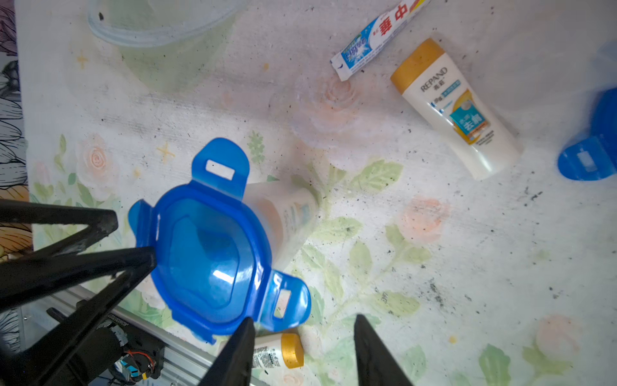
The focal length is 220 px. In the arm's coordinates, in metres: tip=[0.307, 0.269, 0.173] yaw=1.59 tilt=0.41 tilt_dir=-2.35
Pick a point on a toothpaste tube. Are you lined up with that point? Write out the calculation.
Toothpaste tube: pixel (384, 27)
Going straight down, the gripper lands at: (344, 225)
Offset right in the picture ≈ 0.029 m
Offset up in the picture ≈ 0.175 m
Picture right, in the arm's axes = (cos(yaw), sin(yaw)) = (cos(1.59), sin(1.59)) = (-0.019, 1.000)
Picture up, in the arm's axes = (-sin(yaw), cos(yaw)) = (-1.000, -0.019)
Move = offset right · picture right + offset up · picture up = 0.029 · (-0.019, 1.000) + 0.175 · (-1.000, -0.019) = (-0.176, 0.026) m
New position = tip + move = (0.307, 0.269) + (-0.176, 0.026) = (0.131, 0.295) m
Length of the move = √((-0.176)² + 0.026²) = 0.178 m
Lined up (within 0.02 m)? 0.178 ≥ 0.02, so no
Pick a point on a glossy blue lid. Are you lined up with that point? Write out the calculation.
Glossy blue lid: pixel (217, 283)
Going straight down, the gripper lands at: (344, 225)
Offset right in the picture ≈ -0.051 m
Offset up in the picture ≈ 0.005 m (as if seen from straight overhead; perspective puts the point's pixel below the landing spot)
Picture right, in the arm's axes = (cos(yaw), sin(yaw)) = (cos(1.59), sin(1.59)) = (-0.019, 1.000)
Picture up, in the arm's axes = (-sin(yaw), cos(yaw)) = (-1.000, -0.019)
Move = offset right · picture right + offset up · picture up = -0.051 · (-0.019, 1.000) + 0.005 · (-1.000, -0.019) = (-0.004, -0.051) m
New position = tip + move = (0.307, 0.269) + (-0.004, -0.051) = (0.303, 0.218) m
Length of the move = √((-0.004)² + (-0.051)²) = 0.051 m
Lined up (within 0.02 m)? 0.051 ≥ 0.02, so no
